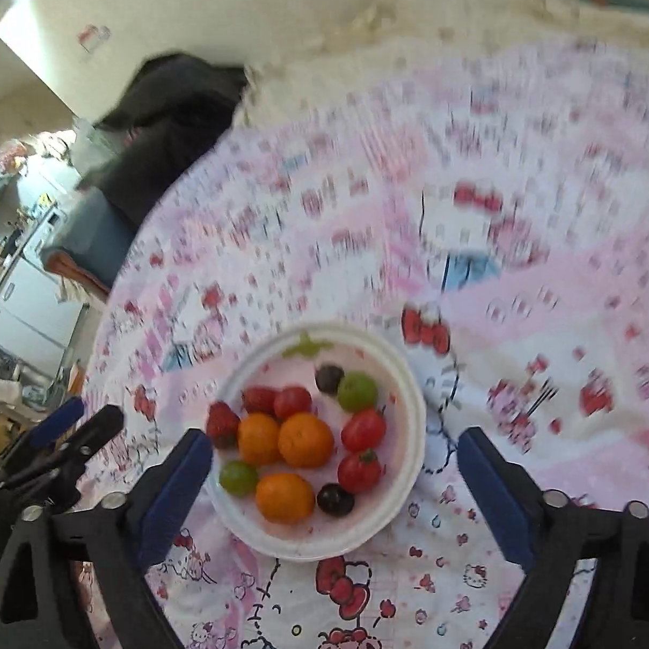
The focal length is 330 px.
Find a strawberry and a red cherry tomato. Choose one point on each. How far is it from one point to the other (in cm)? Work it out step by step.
Strawberry: at (223, 421), depth ~ 27.2 cm
Red cherry tomato: at (292, 401), depth ~ 26.2 cm
Gap in the image plane ~ 6.6 cm
Depth gap = 27.2 - 26.2 = 1.0 cm
Straight-line distance = sqrt(gap in the image plane**2 + depth gap**2) = sqrt(6.6**2 + 1.0**2) = 6.7 cm
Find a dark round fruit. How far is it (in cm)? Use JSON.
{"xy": [334, 498], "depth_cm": 21.9}
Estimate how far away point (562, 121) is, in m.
0.279
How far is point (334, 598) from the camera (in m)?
0.185
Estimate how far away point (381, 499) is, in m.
0.206
